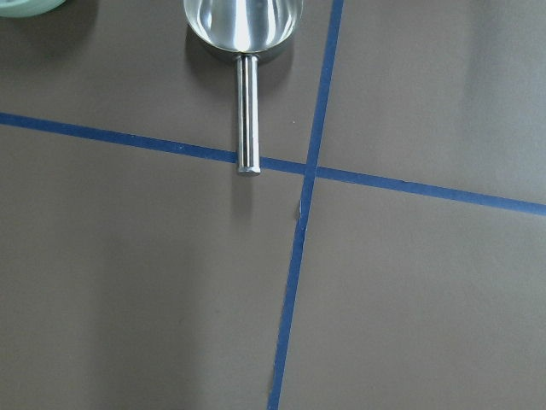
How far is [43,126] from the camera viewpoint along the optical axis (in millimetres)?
345

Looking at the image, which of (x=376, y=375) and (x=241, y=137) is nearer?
(x=241, y=137)

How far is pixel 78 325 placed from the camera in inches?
13.57

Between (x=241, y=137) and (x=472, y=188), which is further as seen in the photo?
(x=472, y=188)

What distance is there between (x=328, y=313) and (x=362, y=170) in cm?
13.5

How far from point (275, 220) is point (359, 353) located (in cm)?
14.5

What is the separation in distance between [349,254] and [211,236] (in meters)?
0.128

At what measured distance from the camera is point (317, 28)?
367 mm

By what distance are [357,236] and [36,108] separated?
0.308 meters

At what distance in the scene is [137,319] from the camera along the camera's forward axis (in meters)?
0.349

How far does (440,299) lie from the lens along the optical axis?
1.219ft

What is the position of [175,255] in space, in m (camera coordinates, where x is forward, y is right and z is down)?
(0.353, -0.088, 0.047)

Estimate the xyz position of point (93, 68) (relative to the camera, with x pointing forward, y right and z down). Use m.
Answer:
(0.350, -0.160, -0.120)

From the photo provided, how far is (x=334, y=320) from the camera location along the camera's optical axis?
1.191ft

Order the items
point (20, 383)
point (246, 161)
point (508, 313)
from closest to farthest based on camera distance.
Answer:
point (246, 161), point (20, 383), point (508, 313)

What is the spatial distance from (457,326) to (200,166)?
11.14 inches

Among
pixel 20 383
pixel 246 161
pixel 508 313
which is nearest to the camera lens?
pixel 246 161

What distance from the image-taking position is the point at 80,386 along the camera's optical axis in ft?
1.128

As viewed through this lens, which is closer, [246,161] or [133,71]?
[246,161]

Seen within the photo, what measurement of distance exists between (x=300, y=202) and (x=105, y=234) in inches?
6.94

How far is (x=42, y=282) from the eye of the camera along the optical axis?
13.50 inches

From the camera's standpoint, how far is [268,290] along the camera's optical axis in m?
0.359

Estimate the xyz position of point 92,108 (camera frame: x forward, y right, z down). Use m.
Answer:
(0.349, -0.161, -0.085)
